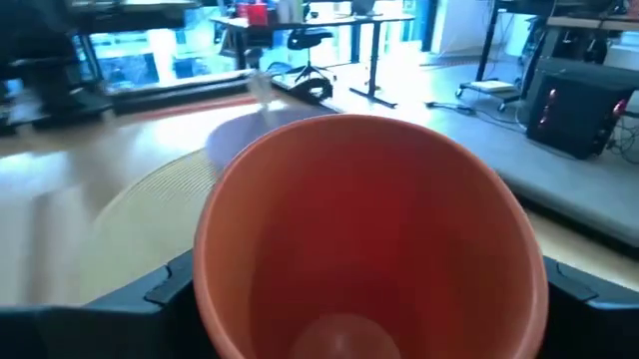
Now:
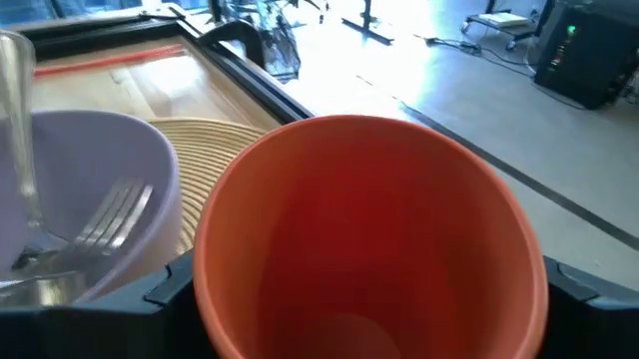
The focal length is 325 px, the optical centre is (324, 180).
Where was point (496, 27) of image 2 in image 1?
[486, 92]
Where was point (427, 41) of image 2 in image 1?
[427, 105]
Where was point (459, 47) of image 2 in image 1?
[456, 109]
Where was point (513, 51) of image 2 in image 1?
[505, 112]
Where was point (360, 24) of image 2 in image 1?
[366, 92]
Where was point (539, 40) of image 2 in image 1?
[526, 102]
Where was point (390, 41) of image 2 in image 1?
[394, 105]
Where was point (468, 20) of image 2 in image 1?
[462, 87]
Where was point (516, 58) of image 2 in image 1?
[508, 117]
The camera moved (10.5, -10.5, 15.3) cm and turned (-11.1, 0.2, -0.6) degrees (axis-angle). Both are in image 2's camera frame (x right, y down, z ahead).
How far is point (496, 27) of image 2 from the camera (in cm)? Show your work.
Match in image 1: (486, 92)
Lens distortion: small
Corrected for the turn = (486, 92) rotated by (11.1, -0.2, 0.6) degrees = (498, 22)
Parallax in y = 22 - 27 = -5 px, too small to triangulate
Depth by eye: about 269.2 cm
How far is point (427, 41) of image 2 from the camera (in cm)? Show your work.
Match in image 1: (427, 105)
Lens distortion: small
Corrected for the turn = (427, 105) rotated by (11.1, -0.2, 0.6) degrees = (434, 36)
Parallax in x = 434 - 427 = 7 px, too small to triangulate
Depth by eye: about 278.6 cm
